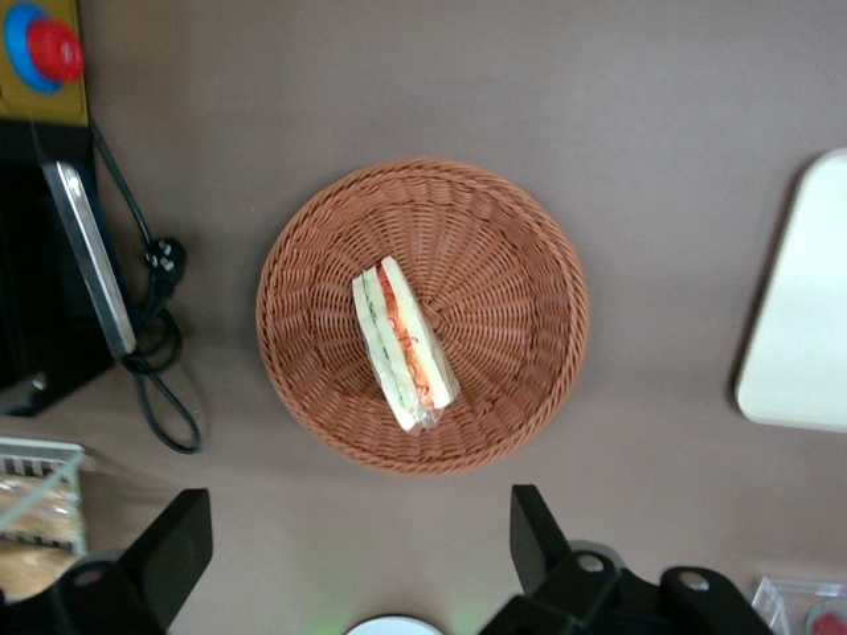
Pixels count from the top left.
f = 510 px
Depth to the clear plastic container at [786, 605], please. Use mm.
605 millimetres
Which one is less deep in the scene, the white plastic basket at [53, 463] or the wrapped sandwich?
the wrapped sandwich
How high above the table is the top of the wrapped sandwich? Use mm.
129 millimetres
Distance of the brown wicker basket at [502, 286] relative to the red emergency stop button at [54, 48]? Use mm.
396 millimetres
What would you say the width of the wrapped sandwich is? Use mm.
56 millimetres
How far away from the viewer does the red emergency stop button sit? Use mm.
376 millimetres
